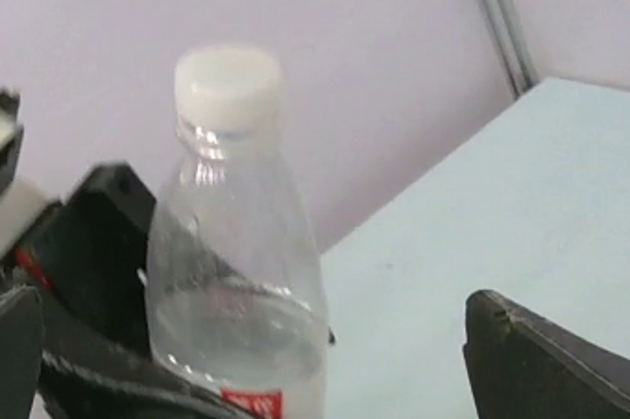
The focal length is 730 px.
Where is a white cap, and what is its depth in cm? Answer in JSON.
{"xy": [226, 83], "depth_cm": 21.0}
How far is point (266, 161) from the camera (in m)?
0.225
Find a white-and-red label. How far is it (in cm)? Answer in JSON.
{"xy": [263, 403], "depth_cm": 26.7}
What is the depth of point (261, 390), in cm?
26.4
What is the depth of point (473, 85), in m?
1.047
